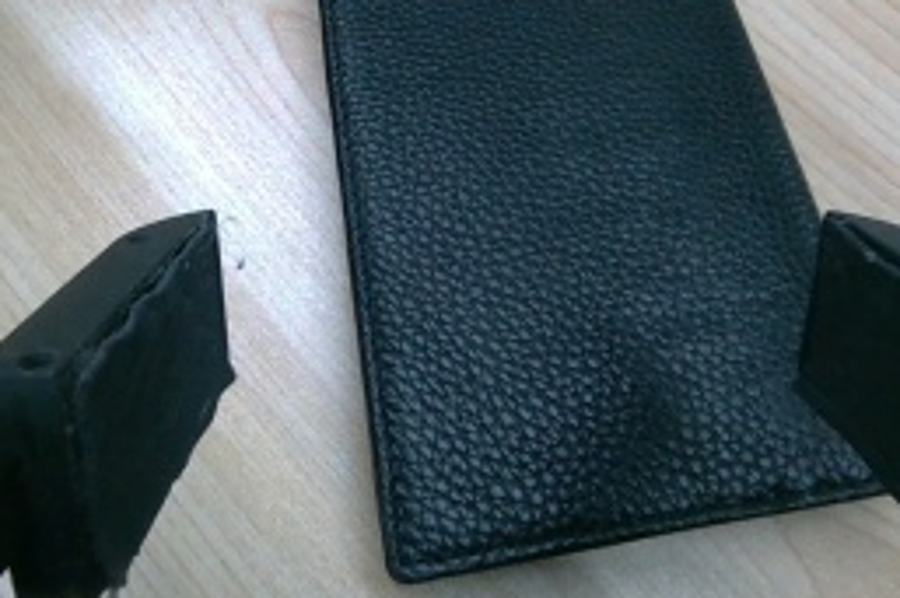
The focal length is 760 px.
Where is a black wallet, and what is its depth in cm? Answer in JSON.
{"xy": [583, 215], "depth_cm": 14.5}
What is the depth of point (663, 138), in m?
0.153
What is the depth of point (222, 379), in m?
0.097
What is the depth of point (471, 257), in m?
0.140
